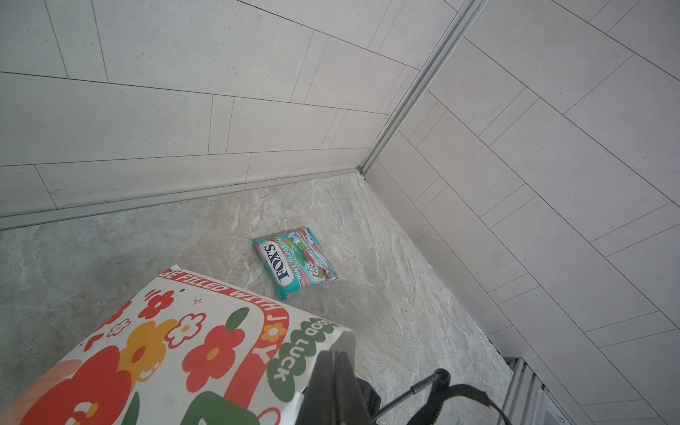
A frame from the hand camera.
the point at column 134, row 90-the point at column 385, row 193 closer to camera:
point at column 134, row 90
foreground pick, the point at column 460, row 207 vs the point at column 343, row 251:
point at column 343, row 251
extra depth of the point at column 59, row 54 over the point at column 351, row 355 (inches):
4.8
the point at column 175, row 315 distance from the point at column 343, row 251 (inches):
17.5
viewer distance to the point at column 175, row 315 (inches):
7.3
